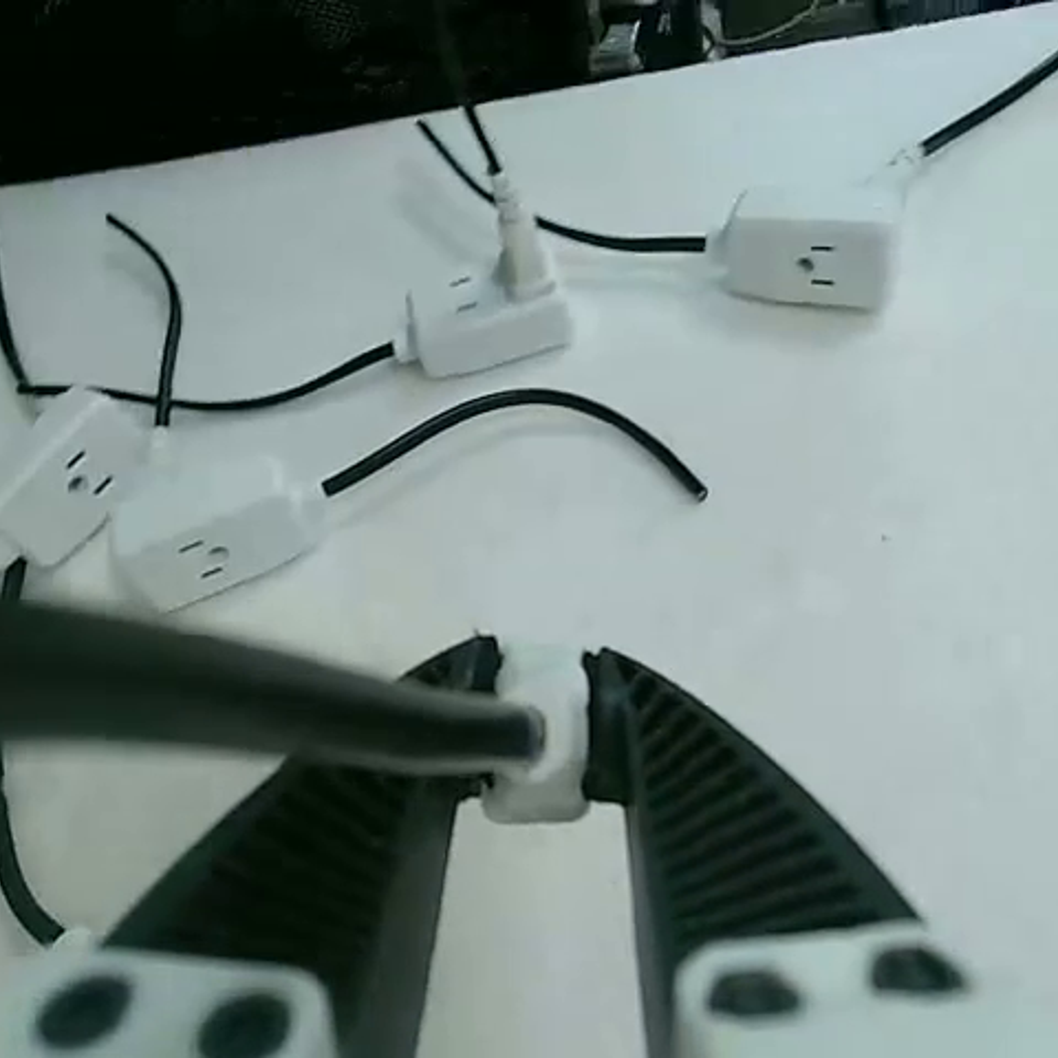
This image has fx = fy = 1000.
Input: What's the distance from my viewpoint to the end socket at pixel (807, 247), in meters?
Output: The end socket at pixel (807, 247) sits about 0.269m away.
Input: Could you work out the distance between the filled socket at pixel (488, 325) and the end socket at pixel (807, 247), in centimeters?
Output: It comes to 9.0cm.
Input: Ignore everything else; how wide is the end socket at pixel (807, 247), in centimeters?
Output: Around 3.1cm, I'd say.
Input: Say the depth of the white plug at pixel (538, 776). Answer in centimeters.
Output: 11.8cm from the camera.
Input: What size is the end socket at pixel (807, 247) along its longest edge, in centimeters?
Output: Roughly 4.7cm.
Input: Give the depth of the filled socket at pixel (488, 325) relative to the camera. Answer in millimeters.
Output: Close to 284mm.
